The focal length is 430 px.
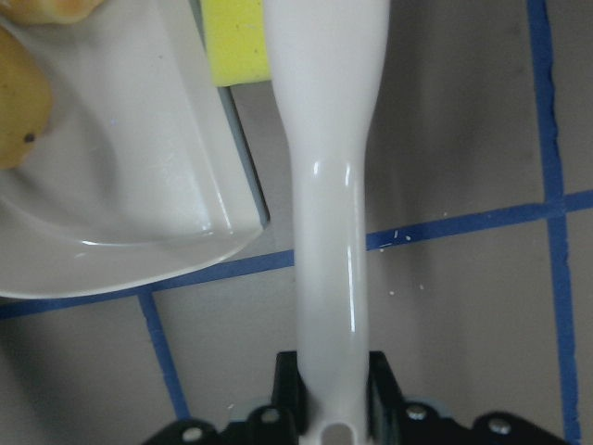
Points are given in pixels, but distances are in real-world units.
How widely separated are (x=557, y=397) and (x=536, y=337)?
42mm

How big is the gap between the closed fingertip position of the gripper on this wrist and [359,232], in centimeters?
6.0

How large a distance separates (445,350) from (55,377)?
25.3 cm

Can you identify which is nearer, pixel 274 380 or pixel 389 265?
pixel 274 380

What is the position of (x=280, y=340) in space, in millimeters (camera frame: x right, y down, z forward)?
(-11, 71, 263)

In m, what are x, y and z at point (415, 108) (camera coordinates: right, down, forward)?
(0.060, -0.059, 0.221)

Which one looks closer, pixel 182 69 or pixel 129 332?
pixel 182 69

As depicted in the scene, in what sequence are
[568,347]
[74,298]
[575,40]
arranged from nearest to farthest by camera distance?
[575,40] → [568,347] → [74,298]

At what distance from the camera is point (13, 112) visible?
206mm

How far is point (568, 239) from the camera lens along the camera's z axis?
23.0 centimetres

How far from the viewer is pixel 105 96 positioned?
23.4 centimetres

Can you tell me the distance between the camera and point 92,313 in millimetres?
272

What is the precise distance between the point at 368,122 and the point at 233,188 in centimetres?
11.7

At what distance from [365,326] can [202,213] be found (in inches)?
5.37

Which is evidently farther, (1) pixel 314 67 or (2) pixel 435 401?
(2) pixel 435 401

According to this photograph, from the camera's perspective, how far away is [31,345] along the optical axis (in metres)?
0.282

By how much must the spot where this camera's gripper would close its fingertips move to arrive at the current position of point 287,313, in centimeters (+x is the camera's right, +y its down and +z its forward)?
(-1.8, -0.4, 9.7)

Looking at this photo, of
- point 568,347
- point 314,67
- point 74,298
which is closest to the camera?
point 314,67

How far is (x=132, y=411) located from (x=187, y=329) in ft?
0.247

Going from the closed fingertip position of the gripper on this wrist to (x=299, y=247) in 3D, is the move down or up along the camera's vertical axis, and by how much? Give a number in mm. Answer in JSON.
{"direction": "up", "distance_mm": 50}

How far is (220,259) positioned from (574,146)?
195 mm

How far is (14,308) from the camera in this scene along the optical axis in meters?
0.276

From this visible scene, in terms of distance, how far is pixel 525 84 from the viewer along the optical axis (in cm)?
21.3

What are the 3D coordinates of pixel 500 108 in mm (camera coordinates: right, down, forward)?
(102, -59, 217)

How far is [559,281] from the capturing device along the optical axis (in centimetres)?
23.6

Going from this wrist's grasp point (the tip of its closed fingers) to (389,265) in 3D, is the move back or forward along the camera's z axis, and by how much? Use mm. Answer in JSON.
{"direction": "forward", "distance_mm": 83}

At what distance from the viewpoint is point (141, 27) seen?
223 mm
